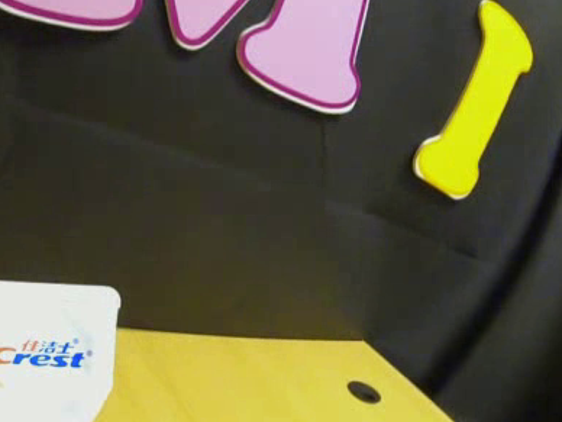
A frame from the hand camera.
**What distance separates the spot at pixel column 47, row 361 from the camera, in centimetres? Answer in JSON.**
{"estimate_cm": 11.3}

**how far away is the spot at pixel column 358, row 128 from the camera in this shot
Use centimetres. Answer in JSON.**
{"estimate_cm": 47.1}

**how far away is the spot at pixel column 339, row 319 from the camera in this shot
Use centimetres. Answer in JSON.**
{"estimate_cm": 64.6}

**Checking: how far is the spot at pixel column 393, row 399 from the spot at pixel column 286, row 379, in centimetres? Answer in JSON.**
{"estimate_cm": 19.3}

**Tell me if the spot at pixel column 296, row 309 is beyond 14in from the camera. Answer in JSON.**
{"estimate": true}

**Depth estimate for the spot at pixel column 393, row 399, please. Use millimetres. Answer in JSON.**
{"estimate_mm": 605}

